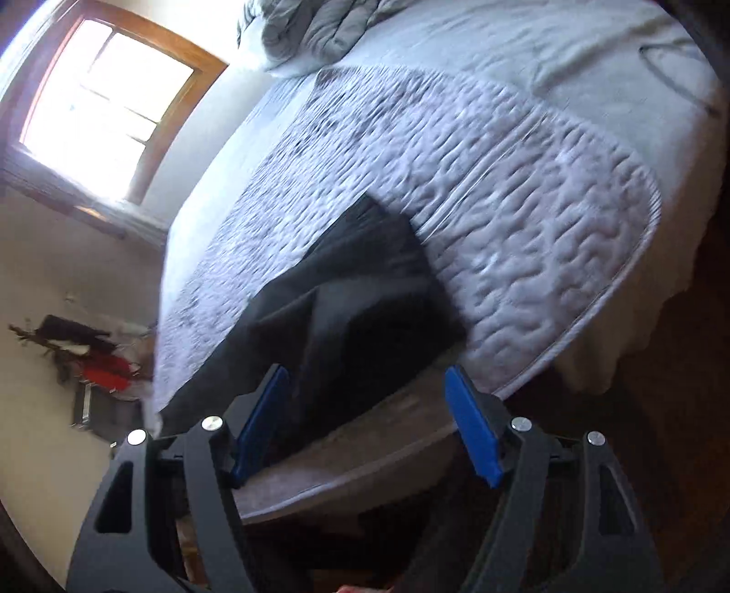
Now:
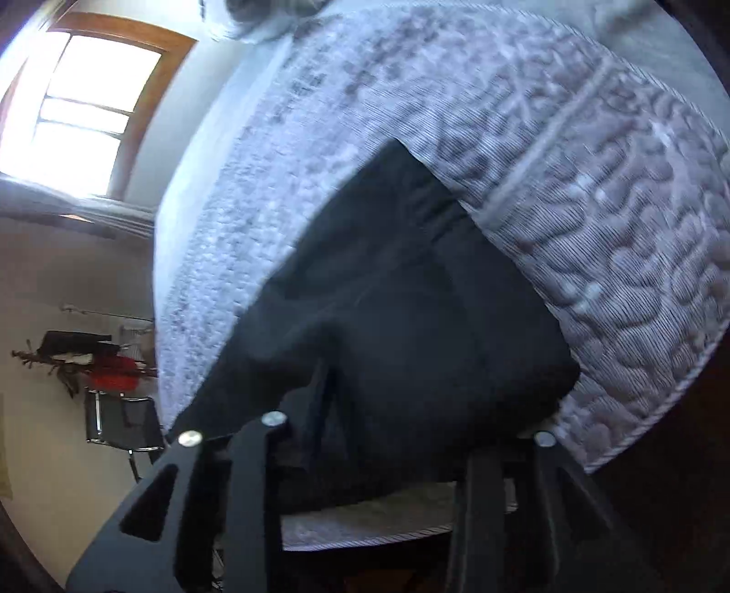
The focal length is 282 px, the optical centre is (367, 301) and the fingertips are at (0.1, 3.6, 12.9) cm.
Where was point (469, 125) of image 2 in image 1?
[428, 166]
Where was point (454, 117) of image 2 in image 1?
[419, 161]
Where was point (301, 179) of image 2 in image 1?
[313, 200]
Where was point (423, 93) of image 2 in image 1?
[402, 143]
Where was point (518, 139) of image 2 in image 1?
[456, 174]
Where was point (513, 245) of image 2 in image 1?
[442, 241]
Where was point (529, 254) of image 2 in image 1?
[452, 245]
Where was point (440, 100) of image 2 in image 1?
[412, 149]
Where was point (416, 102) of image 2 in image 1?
[397, 150]
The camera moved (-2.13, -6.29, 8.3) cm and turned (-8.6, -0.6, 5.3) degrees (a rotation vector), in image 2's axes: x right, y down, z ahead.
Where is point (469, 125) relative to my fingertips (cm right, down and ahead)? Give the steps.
Match in image 1: (428, 166)
Lens distortion: too large to triangulate
Depth ≈ 16.1 cm
Right of the camera ≈ 7.2 cm
Down from the camera ≈ -12.5 cm
Offset = (right, down, depth) - fingertips = (7.2, -12.5, 16.1) - (0.1, 3.6, 12.9) = (7.1, -16.1, 3.2) cm
Between the fingers? no
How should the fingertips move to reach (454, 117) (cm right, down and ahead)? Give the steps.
Match in image 1: (419, 161)
Lens distortion: too large to triangulate
Depth ≈ 16.8 cm
Right of the camera ≈ 6.4 cm
Down from the camera ≈ -13.6 cm
Offset = (right, down, depth) - fingertips = (6.4, -13.6, 16.8) - (0.1, 3.6, 12.9) = (6.3, -17.2, 3.9) cm
Between the fingers? no
